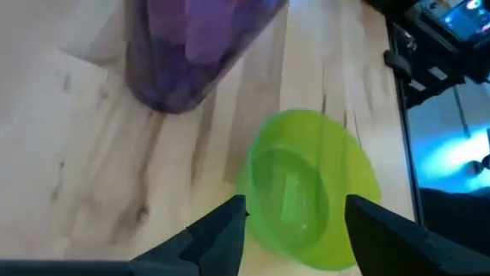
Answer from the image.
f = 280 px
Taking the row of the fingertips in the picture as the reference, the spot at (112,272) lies below it.
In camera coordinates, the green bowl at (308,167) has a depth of 25.9 cm.
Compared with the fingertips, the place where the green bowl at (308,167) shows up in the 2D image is higher.
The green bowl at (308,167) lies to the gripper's right.
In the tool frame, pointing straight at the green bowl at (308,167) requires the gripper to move down.
